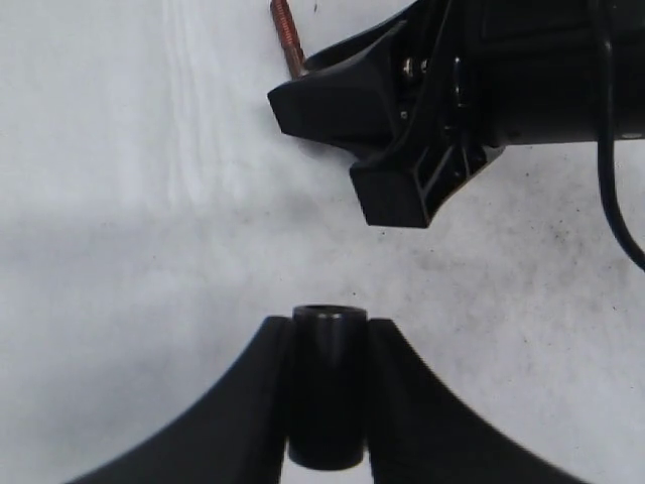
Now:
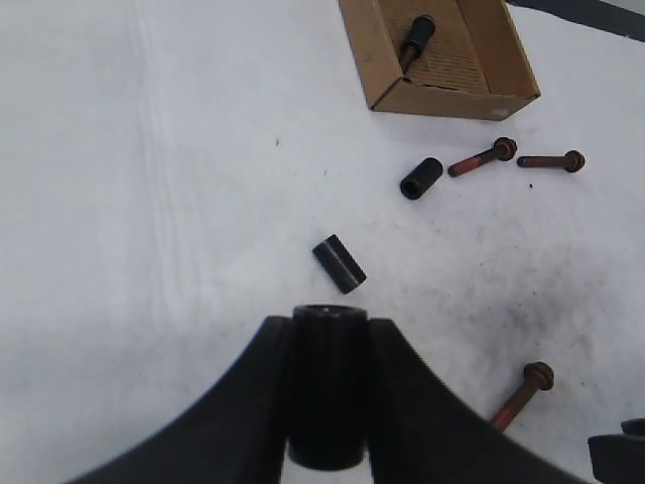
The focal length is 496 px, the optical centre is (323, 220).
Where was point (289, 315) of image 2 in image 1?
[319, 208]
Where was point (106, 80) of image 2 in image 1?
out of view
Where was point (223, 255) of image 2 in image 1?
[248, 133]
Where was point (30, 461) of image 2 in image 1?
[28, 339]
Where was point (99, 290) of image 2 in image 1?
[106, 158]
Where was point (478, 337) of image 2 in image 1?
[515, 250]
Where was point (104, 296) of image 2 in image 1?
[112, 165]
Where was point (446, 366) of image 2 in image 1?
[480, 278]
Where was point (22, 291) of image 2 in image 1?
[16, 149]
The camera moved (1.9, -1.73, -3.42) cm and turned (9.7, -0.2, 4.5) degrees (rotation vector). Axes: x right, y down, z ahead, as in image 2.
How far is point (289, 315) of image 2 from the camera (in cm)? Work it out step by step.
Same point in image 1: (319, 208)
Lens distortion: small
With the camera's turn undone = (319, 208) rotated by (-9.7, 0.2, -4.5) degrees = (323, 293)
Parallax in x = 323 − 289 = 34 px
Pixels from centre = 323 − 323 = 0 px
Depth = (focal length × move right − pixels from centre × move ahead) / parallax = (496 × 1.9 − 0 × (-3.42)) / 34 = (942.4 − 0) / 34 = 942.4 / 34 = 27.7 cm
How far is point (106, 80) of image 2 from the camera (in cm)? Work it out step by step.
Same point in image 1: out of view, so can't triangulate
Estimated depth ≈ 28.6 cm
